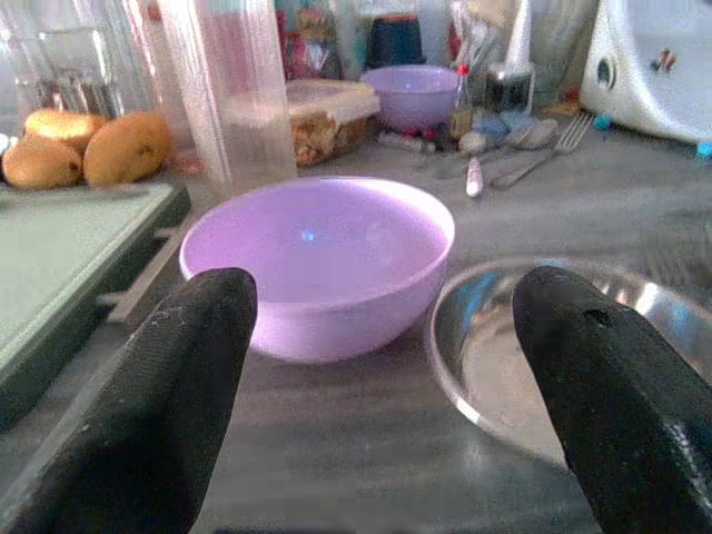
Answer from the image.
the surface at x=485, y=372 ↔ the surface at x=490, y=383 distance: 0.006 m
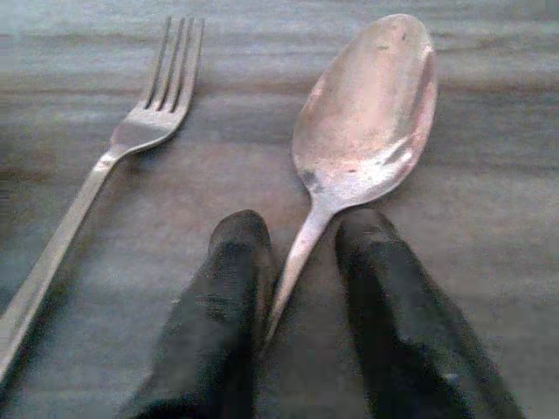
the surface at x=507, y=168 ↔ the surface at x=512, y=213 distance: 0.016 m
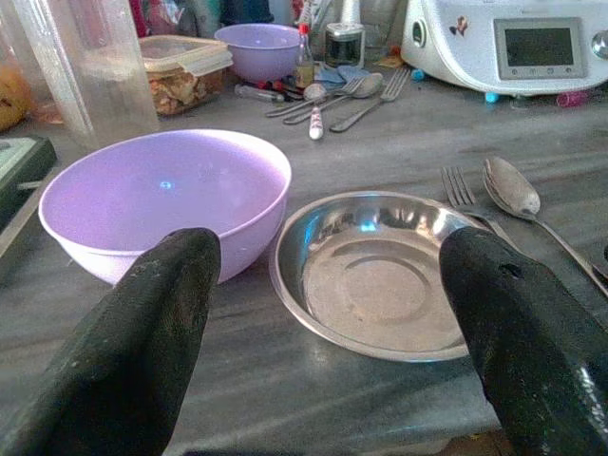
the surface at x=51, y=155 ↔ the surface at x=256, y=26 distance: 0.375 m
